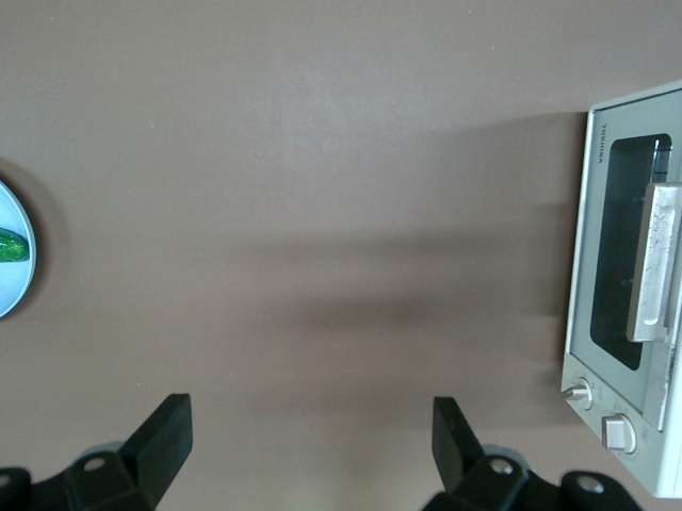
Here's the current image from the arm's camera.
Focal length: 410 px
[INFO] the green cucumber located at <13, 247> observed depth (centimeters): 51.9
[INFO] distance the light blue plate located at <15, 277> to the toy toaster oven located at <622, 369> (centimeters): 73.9
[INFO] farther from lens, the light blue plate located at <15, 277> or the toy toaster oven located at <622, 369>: light blue plate
